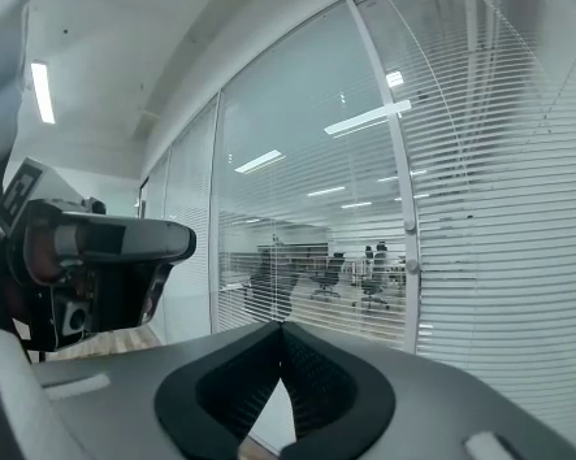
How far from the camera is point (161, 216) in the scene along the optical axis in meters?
1.610

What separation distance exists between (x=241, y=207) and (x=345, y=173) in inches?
18.79

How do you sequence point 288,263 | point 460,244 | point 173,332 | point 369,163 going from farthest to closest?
point 173,332 > point 288,263 > point 369,163 > point 460,244

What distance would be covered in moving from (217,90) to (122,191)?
8.351ft

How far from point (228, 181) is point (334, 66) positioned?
692 millimetres

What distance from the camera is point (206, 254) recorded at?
3.238 ft

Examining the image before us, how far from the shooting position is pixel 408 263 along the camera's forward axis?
0.434 metres

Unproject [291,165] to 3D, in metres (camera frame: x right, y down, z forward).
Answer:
(0.014, -0.235, 0.695)

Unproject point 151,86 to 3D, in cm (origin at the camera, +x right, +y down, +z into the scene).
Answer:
(-178.7, -189.4, 191.7)

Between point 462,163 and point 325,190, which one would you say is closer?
point 462,163

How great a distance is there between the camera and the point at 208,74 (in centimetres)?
140.3

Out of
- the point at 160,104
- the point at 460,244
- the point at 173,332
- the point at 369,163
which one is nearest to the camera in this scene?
the point at 460,244

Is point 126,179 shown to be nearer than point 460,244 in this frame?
No

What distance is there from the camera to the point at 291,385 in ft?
0.279

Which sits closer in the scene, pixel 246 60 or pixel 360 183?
pixel 360 183

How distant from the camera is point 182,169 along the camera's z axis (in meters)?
1.376

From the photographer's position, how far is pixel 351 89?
56.7 centimetres

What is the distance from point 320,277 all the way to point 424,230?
0.317m

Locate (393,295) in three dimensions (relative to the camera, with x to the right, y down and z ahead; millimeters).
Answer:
(266, 166, 446)

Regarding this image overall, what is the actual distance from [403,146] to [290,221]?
0.419 metres

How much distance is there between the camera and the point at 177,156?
1.515 metres

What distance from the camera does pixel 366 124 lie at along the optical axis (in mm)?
534

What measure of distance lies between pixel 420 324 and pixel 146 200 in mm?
2865
